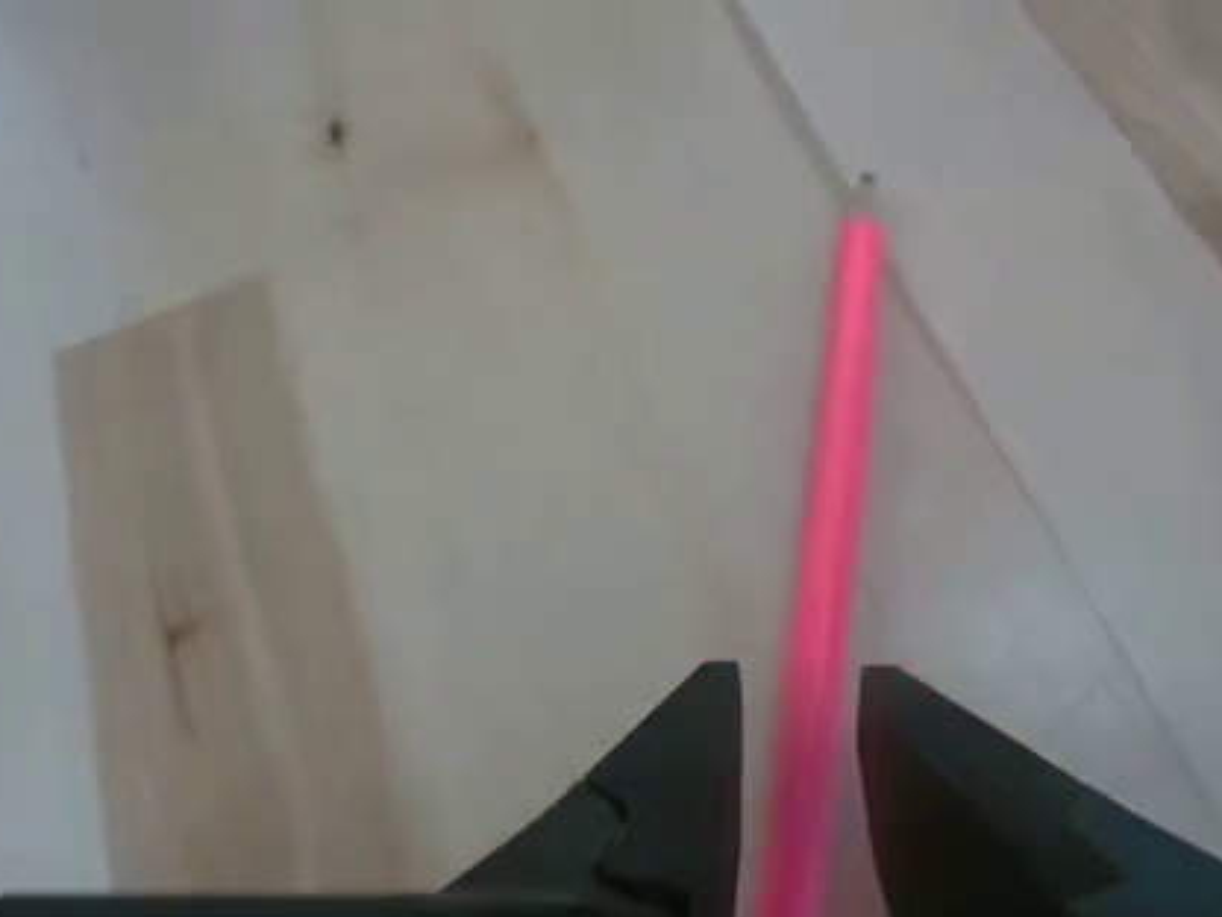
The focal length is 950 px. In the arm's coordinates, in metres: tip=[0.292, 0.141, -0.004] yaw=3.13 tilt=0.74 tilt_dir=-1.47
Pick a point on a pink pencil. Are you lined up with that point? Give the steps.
Pink pencil: at (823, 530)
Where the gripper would land if it went straight down: (805, 721)
Gap right in the image: about 0.003 m
Gap up in the image: about 0.026 m
Image right, in the arm's axes = (cos(yaw), sin(yaw)) = (cos(3.13), sin(3.13)) = (-1.000, 0.012)
Image up, in the arm's axes = (-sin(yaw), cos(yaw)) = (-0.012, -1.000)
Move = gap right * image right + gap up * image up = 0.003 * (-1.000, 0.012) + 0.026 * (-0.012, -1.000) = (-0.003, -0.026) m
Goal = tip + move = (0.292, 0.141) + (-0.003, -0.026) = (0.289, 0.115) m
Length of the move = sqrt((-0.003)^2 + (-0.026)^2) = 0.026 m
Lined up (within 0.02 m)? 0.026 >= 0.02, so no
